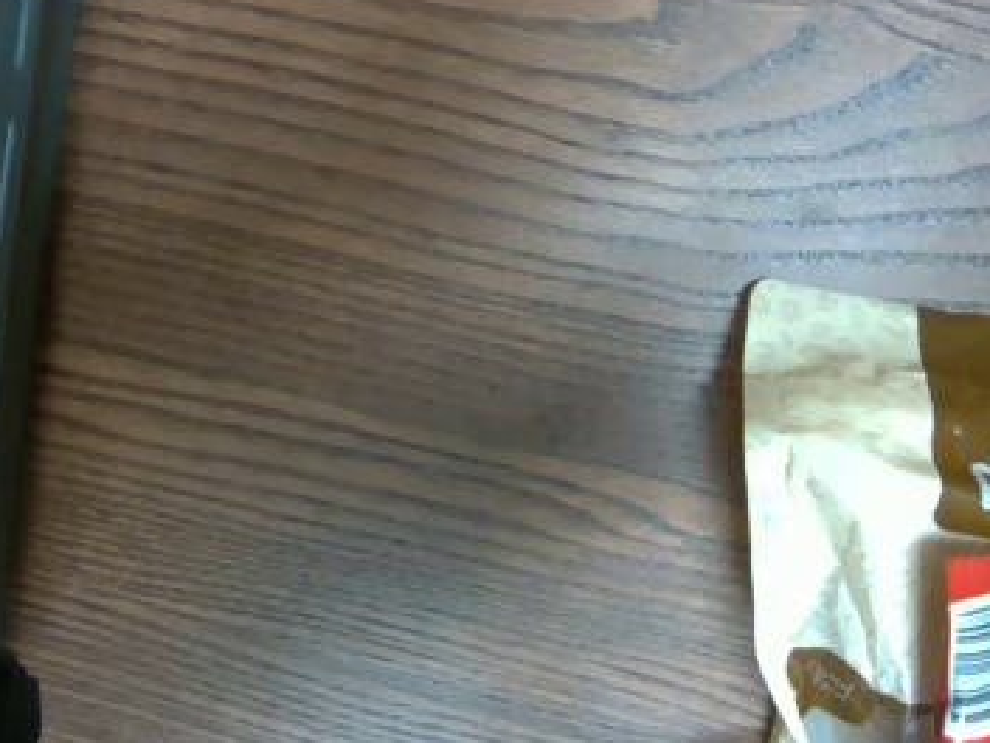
the tan snack pouch camera range: 21.9 centimeters
the white barcode side relative to gripper (left/right): right
the tan snack pouch horizontal offset from tool tip: right 10.3 centimeters
tool tip to the white barcode along axis: 8.8 centimeters
